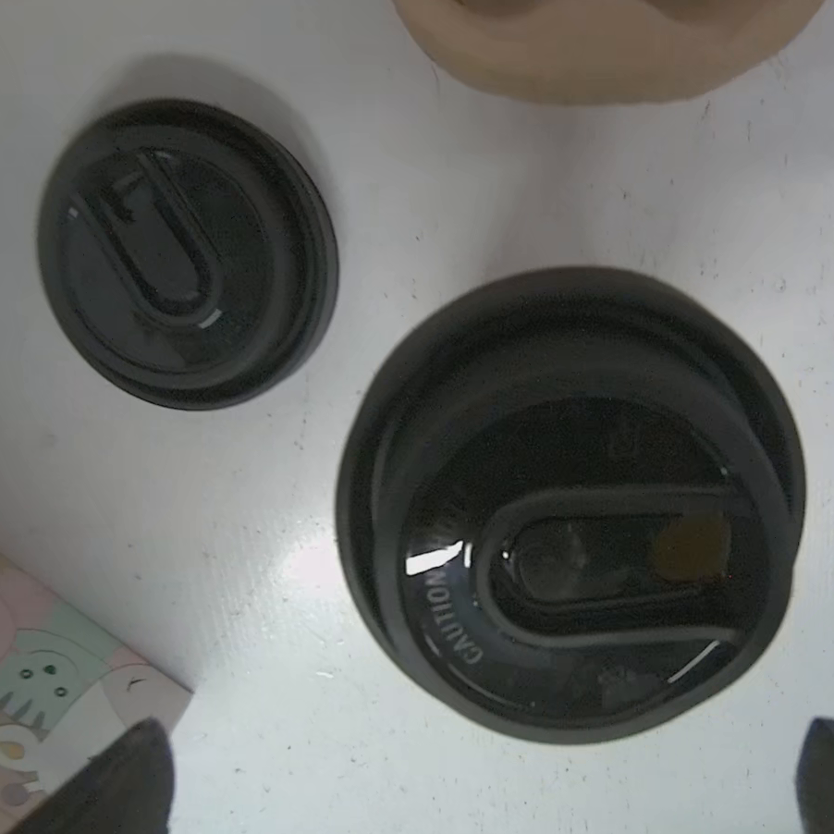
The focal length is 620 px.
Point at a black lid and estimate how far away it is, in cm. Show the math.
Location: (183, 214)
Endpoints: (66, 334), (304, 170)
Size in pixels = sqrt((304 - 66)**2 + (334 - 170)**2) = 289 px
Physical size ~ 8.7 cm
Distance from the camera = focal length * physical size / size in pixels = 620 * 8.7 / 289 = 18.7 cm
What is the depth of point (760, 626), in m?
0.112
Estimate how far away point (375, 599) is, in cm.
11.6
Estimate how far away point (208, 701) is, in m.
0.256
